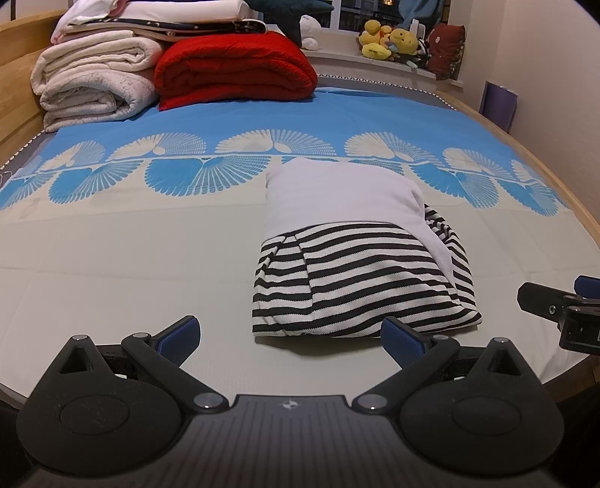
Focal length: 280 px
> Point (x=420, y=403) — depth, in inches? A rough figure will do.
~2 in.
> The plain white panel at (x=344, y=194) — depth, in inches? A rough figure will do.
~14 in.
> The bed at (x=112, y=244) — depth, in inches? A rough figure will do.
~15 in.
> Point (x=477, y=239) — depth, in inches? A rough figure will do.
~17 in.
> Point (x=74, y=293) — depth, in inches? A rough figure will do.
~12 in.
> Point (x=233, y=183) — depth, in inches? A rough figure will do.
~20 in.
